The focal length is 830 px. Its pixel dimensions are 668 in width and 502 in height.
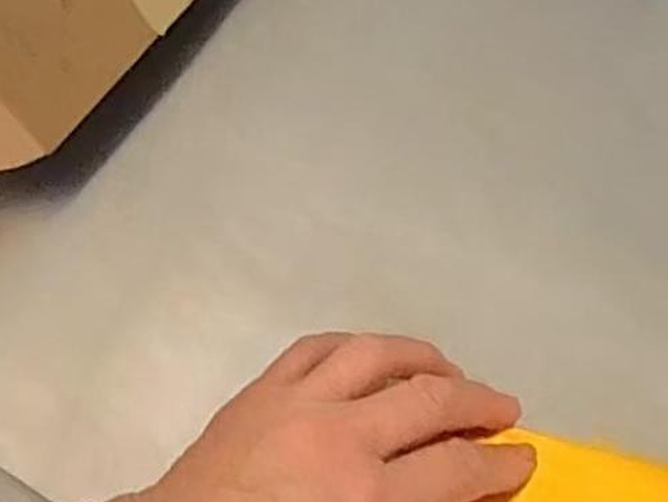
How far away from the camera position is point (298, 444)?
302 millimetres

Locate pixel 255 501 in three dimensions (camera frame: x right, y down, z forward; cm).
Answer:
(-2.8, 8.3, 29.0)

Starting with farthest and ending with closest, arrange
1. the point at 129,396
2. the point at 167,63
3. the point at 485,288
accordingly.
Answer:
the point at 167,63, the point at 485,288, the point at 129,396

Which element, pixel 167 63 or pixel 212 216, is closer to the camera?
pixel 212 216

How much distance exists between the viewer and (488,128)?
43.0 centimetres

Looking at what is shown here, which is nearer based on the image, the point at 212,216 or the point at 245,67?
the point at 212,216

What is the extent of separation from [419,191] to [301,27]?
127mm

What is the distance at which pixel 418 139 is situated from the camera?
42.6cm

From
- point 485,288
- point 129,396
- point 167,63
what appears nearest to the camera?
point 129,396

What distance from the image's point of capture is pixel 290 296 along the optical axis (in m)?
0.378

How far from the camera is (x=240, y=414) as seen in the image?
0.320 meters

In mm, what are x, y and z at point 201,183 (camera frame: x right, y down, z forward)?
(-67, -34, 407)

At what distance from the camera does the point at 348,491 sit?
29.1 centimetres

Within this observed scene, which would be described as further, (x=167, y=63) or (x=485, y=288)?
(x=167, y=63)

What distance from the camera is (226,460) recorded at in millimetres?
303

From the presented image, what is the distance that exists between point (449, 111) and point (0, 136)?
226mm

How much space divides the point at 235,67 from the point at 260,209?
0.098 metres

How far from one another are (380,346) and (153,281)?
0.110 m

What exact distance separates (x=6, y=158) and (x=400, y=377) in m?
0.207

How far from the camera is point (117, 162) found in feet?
1.401

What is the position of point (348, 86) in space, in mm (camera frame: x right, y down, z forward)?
(7, -89, 442)

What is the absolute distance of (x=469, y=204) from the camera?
1.340 ft

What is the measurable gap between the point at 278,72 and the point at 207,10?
0.190 ft
